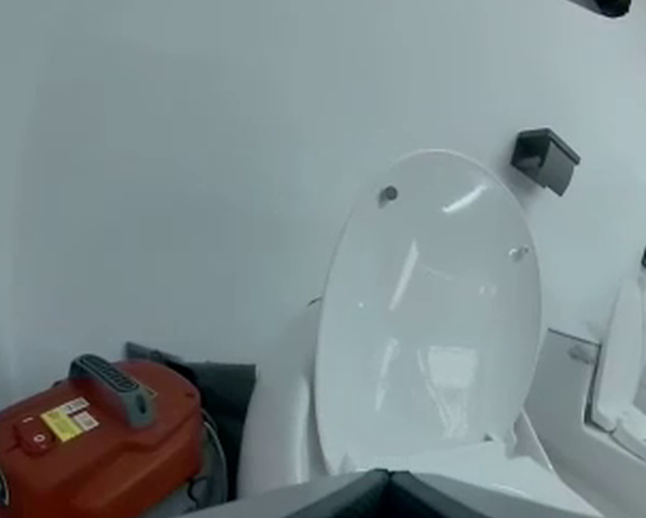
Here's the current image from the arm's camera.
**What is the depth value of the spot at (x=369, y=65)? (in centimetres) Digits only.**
65.2

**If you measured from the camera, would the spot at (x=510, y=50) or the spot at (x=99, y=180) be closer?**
spot at (x=99, y=180)

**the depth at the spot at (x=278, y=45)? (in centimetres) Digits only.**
59.7

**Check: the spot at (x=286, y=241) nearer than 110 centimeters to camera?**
yes

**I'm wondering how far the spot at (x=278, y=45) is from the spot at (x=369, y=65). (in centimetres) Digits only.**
19.1

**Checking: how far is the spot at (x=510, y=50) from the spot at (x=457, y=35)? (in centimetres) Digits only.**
18.8

